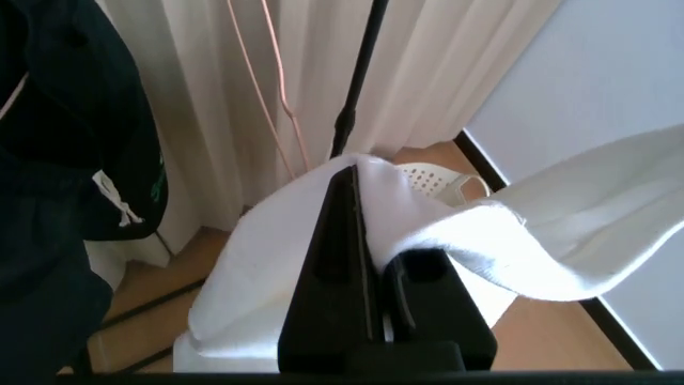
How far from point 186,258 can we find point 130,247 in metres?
0.22

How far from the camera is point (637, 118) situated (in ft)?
3.48

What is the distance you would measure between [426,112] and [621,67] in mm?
606

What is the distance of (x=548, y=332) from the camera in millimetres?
1352

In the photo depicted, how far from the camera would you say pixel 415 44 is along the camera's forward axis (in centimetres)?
95.3

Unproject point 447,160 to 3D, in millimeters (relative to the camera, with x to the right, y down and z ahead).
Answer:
(532, -147, 1690)

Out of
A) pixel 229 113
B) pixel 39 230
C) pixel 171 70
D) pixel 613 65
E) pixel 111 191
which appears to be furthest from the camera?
pixel 613 65

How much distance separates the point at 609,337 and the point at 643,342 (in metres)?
0.10

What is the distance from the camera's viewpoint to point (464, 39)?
3.462ft

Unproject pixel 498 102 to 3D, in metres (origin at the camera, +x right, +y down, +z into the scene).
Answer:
(0.679, -0.375, 1.464)

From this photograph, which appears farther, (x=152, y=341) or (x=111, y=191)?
(x=152, y=341)

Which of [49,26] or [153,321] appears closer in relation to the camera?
[49,26]

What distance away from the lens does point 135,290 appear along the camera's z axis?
1.15 m

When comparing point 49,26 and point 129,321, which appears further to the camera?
point 129,321

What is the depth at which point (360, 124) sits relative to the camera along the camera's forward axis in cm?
120.8

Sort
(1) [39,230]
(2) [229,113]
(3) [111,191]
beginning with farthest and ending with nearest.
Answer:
(2) [229,113], (3) [111,191], (1) [39,230]

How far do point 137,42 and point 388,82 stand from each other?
0.67 m

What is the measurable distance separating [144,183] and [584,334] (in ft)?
5.34

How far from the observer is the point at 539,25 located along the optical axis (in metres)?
1.19

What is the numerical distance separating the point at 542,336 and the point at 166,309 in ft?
4.53

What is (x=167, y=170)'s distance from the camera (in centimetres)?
90.1

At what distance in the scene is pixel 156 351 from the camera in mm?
1078

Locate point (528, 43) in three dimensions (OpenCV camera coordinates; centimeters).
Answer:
(70.1, -54.1, 127.0)
